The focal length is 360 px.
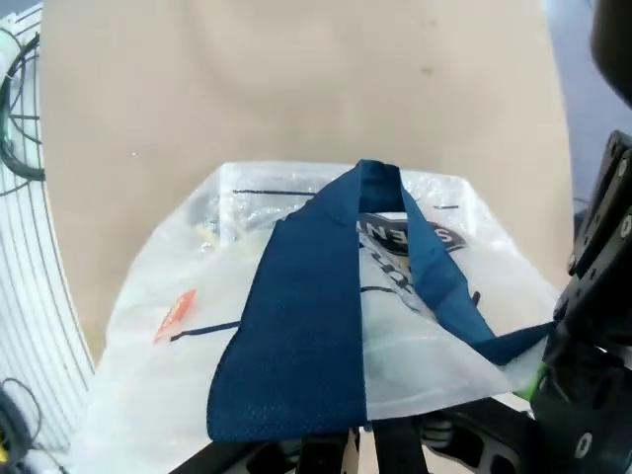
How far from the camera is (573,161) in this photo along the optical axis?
1.106ft

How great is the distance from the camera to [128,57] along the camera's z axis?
0.299 m

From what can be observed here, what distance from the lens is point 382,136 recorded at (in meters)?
0.330

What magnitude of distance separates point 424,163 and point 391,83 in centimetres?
8.6

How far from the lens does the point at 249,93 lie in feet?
1.035

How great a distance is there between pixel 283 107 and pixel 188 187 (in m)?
0.118

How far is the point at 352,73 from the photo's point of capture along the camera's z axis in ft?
1.047

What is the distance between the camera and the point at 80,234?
1.077ft

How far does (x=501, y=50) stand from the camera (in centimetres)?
31.9

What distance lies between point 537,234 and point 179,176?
15.14 inches

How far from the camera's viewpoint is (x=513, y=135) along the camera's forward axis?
1.093 ft

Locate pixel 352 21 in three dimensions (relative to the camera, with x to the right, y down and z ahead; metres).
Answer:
(0.042, -0.226, 0.309)

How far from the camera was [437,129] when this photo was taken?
1.085 ft

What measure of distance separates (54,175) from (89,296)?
5.46 inches

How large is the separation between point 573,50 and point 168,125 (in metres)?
0.489

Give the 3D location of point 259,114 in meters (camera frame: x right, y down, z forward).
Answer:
(-0.048, -0.125, 0.319)

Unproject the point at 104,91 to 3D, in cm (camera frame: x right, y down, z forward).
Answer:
(-21.2, -16.1, 30.4)

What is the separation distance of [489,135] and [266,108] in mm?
229
